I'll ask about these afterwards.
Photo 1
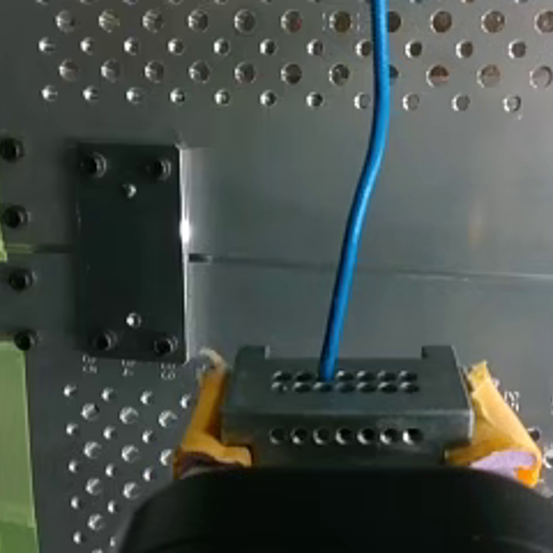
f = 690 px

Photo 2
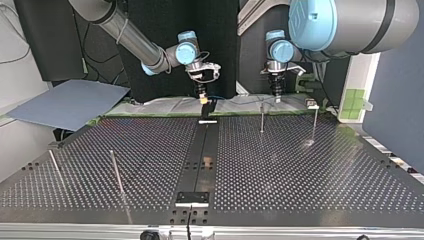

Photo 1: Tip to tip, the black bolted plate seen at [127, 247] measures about 10 cm.
